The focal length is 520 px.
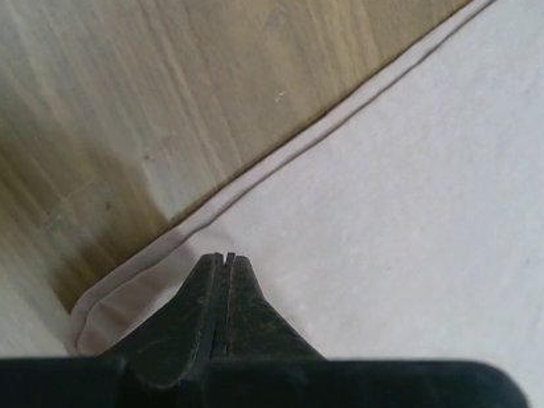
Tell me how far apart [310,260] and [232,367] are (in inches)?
7.37

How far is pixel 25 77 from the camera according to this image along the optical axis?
0.144 m

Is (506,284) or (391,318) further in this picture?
(506,284)

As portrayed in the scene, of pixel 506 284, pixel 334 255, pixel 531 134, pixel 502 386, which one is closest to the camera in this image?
pixel 502 386

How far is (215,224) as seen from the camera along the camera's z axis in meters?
0.191

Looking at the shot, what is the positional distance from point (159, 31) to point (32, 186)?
0.062 meters

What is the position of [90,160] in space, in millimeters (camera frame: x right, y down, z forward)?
(-57, -13, 160)

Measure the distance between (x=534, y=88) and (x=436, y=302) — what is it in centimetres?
12.2

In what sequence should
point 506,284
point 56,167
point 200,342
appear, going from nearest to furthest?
point 200,342 → point 56,167 → point 506,284

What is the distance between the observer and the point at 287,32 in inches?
7.31

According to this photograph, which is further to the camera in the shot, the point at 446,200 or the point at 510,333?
the point at 510,333

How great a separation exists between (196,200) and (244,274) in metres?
0.065

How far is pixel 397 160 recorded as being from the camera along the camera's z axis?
0.764 ft

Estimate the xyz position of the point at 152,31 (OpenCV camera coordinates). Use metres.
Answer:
(-0.037, -0.054, 0.160)

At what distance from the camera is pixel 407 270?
258 mm

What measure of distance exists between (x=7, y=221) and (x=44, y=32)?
0.057 metres

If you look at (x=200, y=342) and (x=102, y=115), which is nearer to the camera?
(x=200, y=342)

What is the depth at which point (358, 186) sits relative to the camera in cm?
22.4

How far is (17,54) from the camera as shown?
141 millimetres

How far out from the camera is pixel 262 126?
0.627 ft

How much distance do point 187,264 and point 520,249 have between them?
0.214 meters

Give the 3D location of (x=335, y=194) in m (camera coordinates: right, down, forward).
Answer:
(0.026, -0.004, 0.219)

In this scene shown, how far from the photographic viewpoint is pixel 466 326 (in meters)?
0.301
